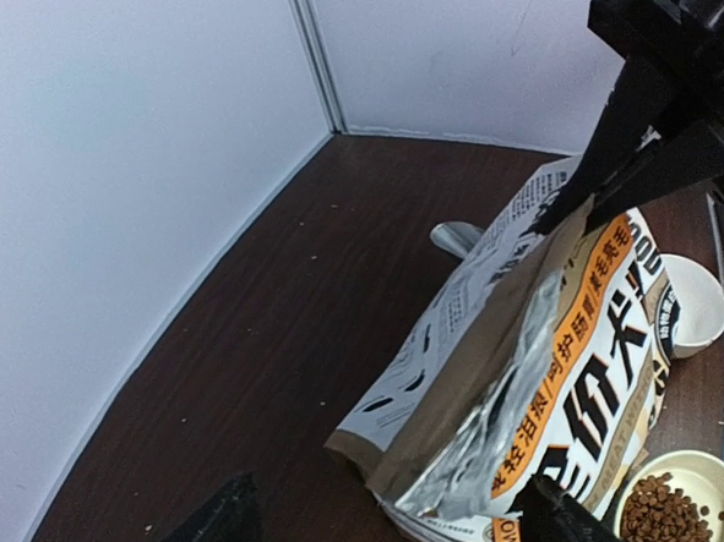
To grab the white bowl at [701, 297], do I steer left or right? right
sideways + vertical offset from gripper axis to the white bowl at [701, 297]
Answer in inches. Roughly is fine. right 13 inches; down 3 inches
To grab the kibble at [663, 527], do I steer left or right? right
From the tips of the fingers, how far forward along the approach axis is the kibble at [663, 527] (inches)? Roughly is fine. around 3 inches
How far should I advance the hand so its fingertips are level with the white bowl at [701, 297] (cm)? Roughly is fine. around 26 centimetres
